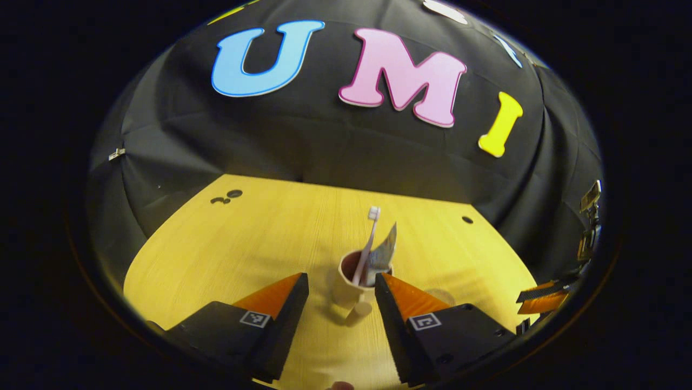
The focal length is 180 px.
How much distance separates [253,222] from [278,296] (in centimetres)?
33.5

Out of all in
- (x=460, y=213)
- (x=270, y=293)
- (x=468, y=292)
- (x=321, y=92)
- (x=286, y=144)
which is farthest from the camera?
(x=460, y=213)

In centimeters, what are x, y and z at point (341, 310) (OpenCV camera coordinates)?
(-0.6, 20.8, 23.0)

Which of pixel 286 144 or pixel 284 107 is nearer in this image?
pixel 284 107

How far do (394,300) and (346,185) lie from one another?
514mm

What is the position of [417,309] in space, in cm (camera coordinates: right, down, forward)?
(4.5, 7.8, 8.0)

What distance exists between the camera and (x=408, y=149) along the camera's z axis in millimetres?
484

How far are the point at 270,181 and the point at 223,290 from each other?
0.46 m

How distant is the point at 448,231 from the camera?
474 millimetres

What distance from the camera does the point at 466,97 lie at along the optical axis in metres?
0.34

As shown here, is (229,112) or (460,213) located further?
(460,213)

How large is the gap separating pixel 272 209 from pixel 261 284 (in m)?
0.24

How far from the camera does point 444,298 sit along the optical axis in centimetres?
25.4

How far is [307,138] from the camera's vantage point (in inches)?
18.06

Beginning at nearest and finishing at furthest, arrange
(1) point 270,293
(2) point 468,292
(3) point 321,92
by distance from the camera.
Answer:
(1) point 270,293 → (2) point 468,292 → (3) point 321,92

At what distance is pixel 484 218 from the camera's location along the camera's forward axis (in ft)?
2.12

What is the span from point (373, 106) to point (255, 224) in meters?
0.45

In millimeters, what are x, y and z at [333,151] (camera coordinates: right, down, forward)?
(-34, -160, 495)

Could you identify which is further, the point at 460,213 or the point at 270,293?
the point at 460,213

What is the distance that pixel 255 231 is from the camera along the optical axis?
36.0 cm

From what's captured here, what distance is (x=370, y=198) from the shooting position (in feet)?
1.93

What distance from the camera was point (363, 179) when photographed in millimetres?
573

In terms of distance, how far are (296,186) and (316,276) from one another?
0.38 m
